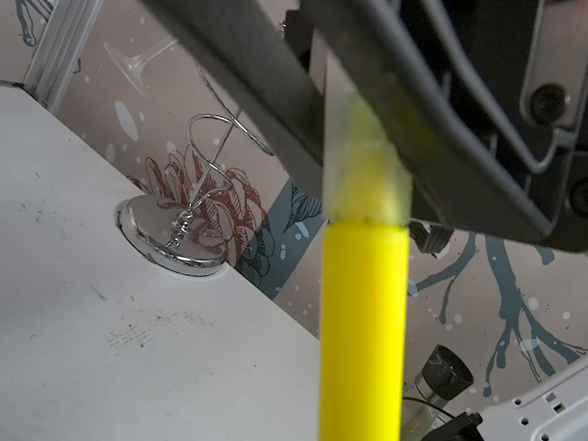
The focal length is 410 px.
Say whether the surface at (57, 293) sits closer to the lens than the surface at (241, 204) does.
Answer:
yes
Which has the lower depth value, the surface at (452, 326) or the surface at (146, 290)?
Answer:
the surface at (146, 290)
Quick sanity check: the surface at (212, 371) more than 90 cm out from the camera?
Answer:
no
